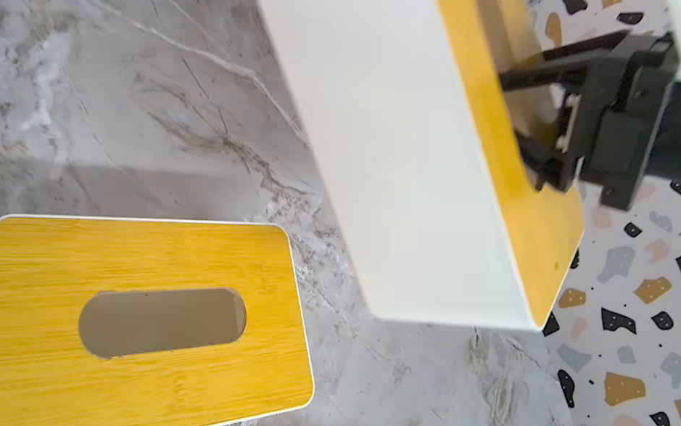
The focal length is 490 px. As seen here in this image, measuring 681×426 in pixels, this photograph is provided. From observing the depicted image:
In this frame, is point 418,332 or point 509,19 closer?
point 509,19

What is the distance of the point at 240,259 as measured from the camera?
347mm

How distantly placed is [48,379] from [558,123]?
0.319 metres

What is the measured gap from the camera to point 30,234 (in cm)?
26.5

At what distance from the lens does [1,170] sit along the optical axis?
34.9 cm

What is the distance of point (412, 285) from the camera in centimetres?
27.7

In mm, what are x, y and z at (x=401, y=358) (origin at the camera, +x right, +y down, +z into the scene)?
(60, 146, 551)

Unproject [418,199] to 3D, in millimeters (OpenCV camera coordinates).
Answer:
(37, -6, 254)

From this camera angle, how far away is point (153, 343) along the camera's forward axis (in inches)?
11.45

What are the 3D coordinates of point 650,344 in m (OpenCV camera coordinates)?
(0.391, 0.156, 0.706)

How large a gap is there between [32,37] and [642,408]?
82.7cm

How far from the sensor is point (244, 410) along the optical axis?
316 millimetres

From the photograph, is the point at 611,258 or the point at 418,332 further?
the point at 611,258

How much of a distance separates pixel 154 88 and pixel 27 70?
4.54 inches

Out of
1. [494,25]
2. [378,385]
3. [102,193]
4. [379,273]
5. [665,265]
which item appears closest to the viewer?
[494,25]

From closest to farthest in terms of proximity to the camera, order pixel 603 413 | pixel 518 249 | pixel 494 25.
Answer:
pixel 518 249 → pixel 494 25 → pixel 603 413

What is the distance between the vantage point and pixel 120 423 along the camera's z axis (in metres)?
0.266

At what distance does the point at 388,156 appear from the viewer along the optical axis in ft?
0.835

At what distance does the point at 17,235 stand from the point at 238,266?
5.61 inches

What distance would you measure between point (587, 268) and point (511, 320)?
56.9 cm

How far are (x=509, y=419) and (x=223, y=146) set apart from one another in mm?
456

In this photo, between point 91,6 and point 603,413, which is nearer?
point 91,6

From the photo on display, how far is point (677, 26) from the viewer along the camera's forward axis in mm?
242
